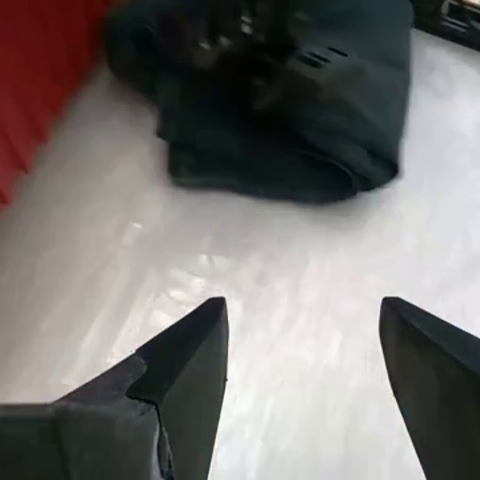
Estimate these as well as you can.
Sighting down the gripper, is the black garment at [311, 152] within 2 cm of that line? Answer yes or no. No.
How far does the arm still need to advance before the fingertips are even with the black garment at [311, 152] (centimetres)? 31.0 cm from the fingertips.
